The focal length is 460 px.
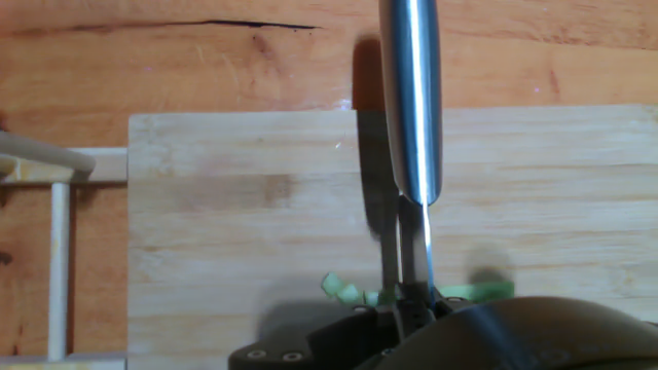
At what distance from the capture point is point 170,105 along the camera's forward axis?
0.873 ft

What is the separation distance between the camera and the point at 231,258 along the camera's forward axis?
0.649 ft

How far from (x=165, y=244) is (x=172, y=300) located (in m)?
0.025

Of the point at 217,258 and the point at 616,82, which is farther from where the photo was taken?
the point at 616,82

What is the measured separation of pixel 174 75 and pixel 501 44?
0.196 m

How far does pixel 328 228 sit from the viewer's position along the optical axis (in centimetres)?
19.2

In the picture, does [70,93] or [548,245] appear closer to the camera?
[548,245]

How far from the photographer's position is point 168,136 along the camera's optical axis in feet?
0.696

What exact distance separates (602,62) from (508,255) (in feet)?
0.498

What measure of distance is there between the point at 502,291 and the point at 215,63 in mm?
197

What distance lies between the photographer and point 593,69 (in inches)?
11.18

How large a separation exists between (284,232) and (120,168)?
0.360 ft

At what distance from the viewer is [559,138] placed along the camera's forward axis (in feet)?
0.741

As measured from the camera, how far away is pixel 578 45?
0.286m

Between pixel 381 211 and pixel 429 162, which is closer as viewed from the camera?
pixel 429 162

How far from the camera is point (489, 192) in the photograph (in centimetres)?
22.0

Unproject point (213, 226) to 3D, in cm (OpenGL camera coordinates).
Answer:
(-5.4, -1.8, -20.6)

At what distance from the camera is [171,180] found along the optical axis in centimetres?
20.9

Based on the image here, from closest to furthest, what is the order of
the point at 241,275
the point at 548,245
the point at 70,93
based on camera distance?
the point at 241,275, the point at 548,245, the point at 70,93

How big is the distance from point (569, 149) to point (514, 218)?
4.4 centimetres

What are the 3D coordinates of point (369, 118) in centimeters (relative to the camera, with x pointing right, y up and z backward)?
(1.6, 3.2, -21.8)

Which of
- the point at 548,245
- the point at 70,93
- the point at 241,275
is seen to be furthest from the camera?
the point at 70,93

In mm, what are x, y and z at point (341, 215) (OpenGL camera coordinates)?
(3, -12, -193)
